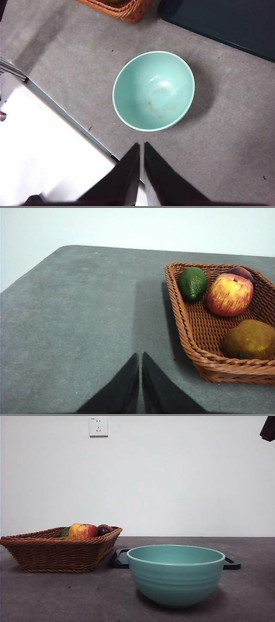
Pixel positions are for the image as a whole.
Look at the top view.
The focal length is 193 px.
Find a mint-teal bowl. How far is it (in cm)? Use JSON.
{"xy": [153, 90], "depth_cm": 32.7}
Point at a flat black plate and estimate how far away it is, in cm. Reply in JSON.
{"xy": [223, 21], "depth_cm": 31.9}
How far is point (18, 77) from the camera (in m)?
0.462
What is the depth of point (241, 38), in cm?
30.0
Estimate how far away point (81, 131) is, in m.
0.363
